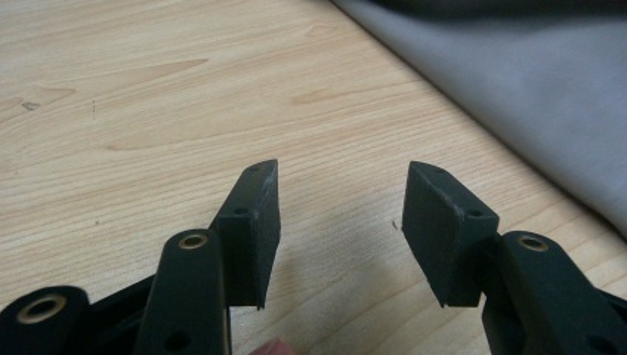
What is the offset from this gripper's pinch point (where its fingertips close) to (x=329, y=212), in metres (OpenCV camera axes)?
(-0.003, 0.006, 0.017)

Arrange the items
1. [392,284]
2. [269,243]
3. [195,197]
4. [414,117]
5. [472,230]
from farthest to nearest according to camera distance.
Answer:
[414,117]
[195,197]
[392,284]
[269,243]
[472,230]

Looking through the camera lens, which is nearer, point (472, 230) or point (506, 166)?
point (472, 230)

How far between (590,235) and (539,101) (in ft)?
0.213

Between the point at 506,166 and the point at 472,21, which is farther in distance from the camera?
the point at 472,21

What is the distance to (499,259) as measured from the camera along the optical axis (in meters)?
0.065

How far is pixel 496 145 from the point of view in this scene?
150 millimetres

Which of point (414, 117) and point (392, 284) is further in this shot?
point (414, 117)

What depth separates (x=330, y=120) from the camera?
0.160 metres

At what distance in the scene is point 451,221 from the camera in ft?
0.226

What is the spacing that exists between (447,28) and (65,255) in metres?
0.212

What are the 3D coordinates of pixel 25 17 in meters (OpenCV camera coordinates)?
(-0.198, -0.110, 0.220)

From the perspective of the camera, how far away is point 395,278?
0.376 feet

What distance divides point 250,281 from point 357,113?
0.365 ft

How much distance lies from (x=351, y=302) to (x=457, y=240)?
55 millimetres

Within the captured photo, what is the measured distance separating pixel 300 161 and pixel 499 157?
90mm

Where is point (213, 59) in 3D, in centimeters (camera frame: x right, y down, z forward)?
(-5.9, -7.0, 19.0)

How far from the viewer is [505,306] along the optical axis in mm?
63

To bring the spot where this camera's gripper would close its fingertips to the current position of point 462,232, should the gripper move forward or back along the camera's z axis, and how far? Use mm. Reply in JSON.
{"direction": "back", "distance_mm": 47}

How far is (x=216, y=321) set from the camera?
5.0 centimetres

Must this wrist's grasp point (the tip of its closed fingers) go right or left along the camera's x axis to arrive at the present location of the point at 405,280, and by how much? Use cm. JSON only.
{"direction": "right", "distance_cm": 2.3}

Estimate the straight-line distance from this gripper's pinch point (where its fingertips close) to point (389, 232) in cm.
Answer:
2.7

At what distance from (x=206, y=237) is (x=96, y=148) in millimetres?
116

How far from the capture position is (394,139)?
0.152m

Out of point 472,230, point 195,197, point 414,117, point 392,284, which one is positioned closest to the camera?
point 472,230

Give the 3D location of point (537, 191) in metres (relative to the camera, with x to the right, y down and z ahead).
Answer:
(0.095, 0.006, 0.135)

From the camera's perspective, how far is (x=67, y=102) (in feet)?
0.555
